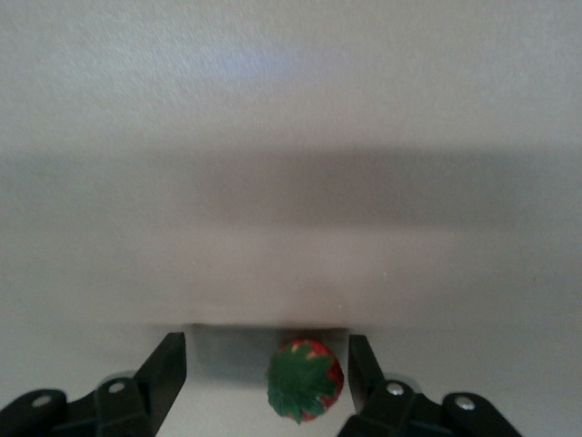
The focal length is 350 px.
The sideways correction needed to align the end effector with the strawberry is 0.015 meters right.
